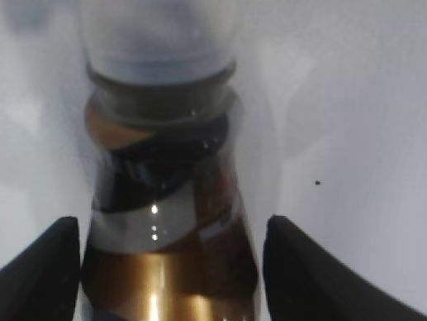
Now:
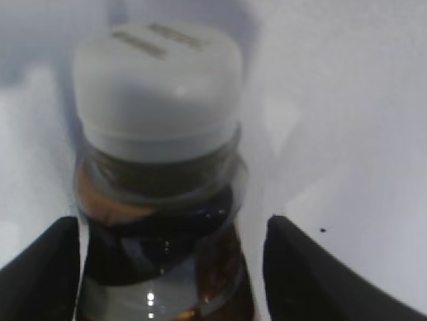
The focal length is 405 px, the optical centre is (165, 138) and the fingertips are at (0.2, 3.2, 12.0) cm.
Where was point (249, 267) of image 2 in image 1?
[246, 212]
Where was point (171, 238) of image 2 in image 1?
[172, 161]
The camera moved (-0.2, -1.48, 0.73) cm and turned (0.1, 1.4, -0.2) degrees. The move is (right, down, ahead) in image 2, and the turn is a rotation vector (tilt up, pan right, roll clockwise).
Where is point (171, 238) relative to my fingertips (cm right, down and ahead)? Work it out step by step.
Match in image 1: (172, 161)
Lens distortion: small
With the camera's turn undone = (172, 161) rotated by (-0.1, -1.4, 0.2) degrees = (162, 162)
Shift in y = 162 − 238 = -76 px
Pixels from centre = 162 − 138 = 24 px
Depth = (focal length × move down − pixels from centre × move ahead) / shift = (405 × (-1.48) − 24 × 0.73) / (-76) = (-599.4 − 17.52) / (-76) = -616.92 / (-76) = 8.1 cm
Right of the camera = (x − centre x) × depth / focal length = (171 − 165) × 8.1 / 405 = 0.1 cm
Down from the camera = (y − centre y) × depth / focal length = (238 − 138) × 8.1 / 405 = 2.0 cm
From the fingertips = (right, down, depth) − fingertips = (0.1, 2.0, 8.1) − (0.2, 3.2, 12.0) = (-0.1, -1.2, -3.9) cm
Between the fingers? no
